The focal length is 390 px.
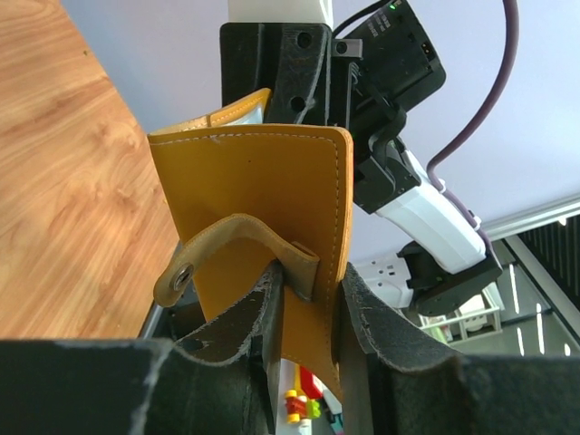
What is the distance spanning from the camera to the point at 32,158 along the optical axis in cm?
43.4

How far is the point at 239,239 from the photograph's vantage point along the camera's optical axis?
15.3cm

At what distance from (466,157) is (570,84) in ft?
0.70

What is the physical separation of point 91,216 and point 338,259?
1.464ft

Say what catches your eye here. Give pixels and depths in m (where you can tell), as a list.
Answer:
- small metal snap (185, 275)
- soft tan strap (237, 227): 0.147 m

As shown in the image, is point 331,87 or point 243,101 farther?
point 331,87

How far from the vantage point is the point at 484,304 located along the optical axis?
13.221ft

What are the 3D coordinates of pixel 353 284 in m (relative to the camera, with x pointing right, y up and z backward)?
(0.019, -0.019, -0.113)

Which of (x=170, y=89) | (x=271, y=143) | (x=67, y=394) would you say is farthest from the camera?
(x=170, y=89)

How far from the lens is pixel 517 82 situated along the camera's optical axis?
0.66 meters

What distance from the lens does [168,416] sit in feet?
0.12

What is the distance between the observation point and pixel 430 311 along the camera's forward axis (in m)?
0.51

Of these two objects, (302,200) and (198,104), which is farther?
(198,104)

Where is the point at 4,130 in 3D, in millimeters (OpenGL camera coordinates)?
(-287, 88, -413)

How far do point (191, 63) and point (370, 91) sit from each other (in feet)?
1.51

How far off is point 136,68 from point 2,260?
0.41 metres

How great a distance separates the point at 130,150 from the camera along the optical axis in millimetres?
620

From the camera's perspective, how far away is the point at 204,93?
0.68 metres
